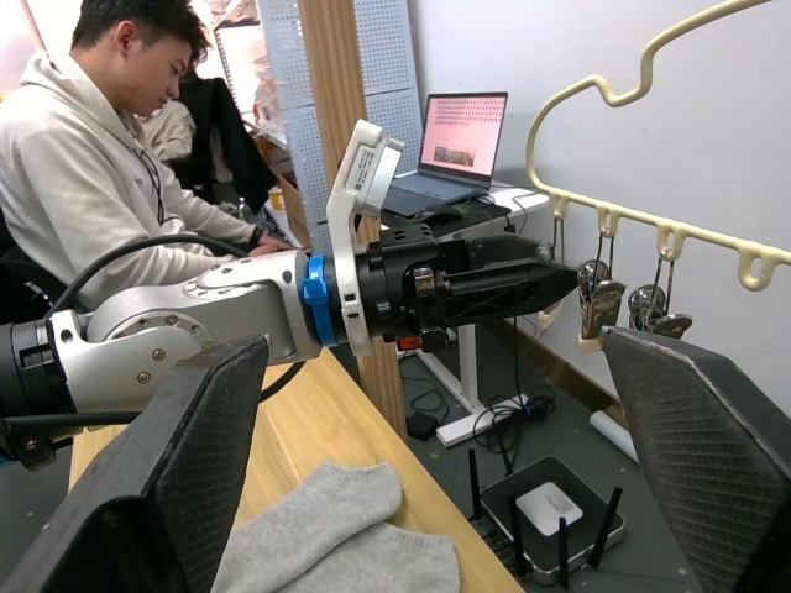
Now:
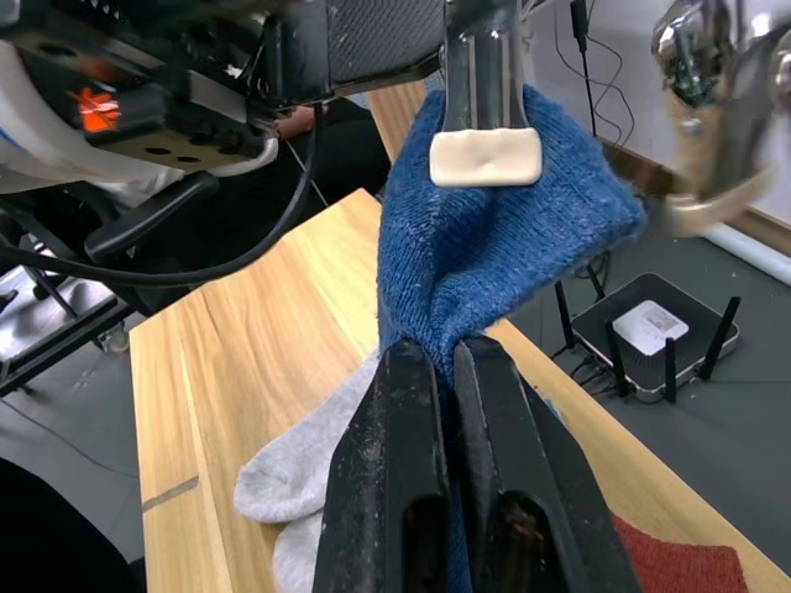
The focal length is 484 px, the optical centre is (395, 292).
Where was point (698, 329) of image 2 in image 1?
[590, 515]
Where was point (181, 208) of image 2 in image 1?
hidden
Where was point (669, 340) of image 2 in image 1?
[561, 522]
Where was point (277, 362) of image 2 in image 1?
hidden
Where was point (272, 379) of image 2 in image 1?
hidden
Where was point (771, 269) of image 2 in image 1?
hidden
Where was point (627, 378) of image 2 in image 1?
[525, 556]
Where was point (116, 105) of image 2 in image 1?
moved
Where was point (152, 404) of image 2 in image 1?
hidden
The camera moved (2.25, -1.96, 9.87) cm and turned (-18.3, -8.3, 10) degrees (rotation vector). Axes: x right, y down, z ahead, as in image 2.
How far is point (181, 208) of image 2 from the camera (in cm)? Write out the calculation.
Match in image 1: hidden, so can't triangulate
Estimated depth ≈ 85.3 cm
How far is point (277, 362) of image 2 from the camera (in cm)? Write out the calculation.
Match in image 1: hidden, so can't triangulate
Estimated depth ≈ 40.2 cm
